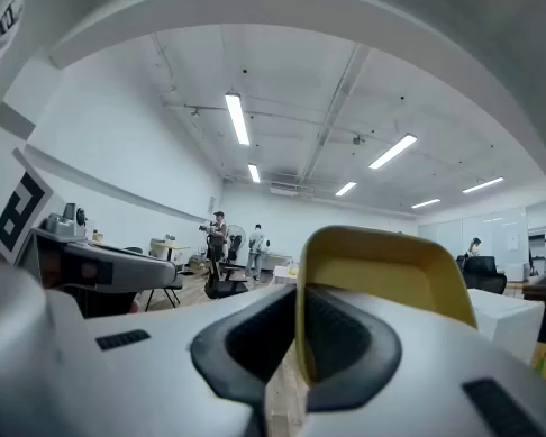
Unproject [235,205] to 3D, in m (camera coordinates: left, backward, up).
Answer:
(1.271, -5.696, 0.442)

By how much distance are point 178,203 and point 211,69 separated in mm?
2767

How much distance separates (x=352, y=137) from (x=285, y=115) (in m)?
1.524

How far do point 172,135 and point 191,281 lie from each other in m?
3.030

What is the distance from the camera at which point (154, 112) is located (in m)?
2.301

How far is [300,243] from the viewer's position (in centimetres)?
554.0

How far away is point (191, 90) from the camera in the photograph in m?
2.332

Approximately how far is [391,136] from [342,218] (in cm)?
337.5

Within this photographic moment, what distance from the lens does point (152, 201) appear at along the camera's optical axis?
2.912 metres

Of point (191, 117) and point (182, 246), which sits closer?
point (191, 117)

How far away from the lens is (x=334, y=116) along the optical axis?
244.9cm

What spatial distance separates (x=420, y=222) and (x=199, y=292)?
7.231 metres

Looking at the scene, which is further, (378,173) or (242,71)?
(378,173)

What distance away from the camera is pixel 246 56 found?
1679 millimetres

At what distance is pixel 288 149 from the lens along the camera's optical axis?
3844mm

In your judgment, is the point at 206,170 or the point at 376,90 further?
the point at 206,170

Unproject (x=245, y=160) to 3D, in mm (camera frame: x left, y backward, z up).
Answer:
(815, -4662, 1648)

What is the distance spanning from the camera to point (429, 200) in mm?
3986

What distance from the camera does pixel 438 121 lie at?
6.126 ft

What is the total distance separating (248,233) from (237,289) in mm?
3484

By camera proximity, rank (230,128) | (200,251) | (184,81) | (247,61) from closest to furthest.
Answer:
(247,61)
(184,81)
(230,128)
(200,251)

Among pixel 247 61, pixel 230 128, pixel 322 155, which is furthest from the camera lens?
pixel 322 155

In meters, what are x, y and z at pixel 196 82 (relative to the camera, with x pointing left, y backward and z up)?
(1.339, -2.168, 2.132)
